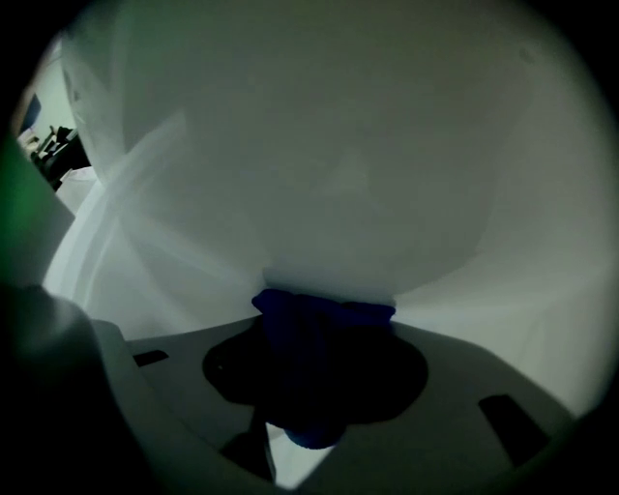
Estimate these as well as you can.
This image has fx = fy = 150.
Question: depth from camera for the spot at pixel <221, 119>
Report lengths in inches.
Answer: 2.4

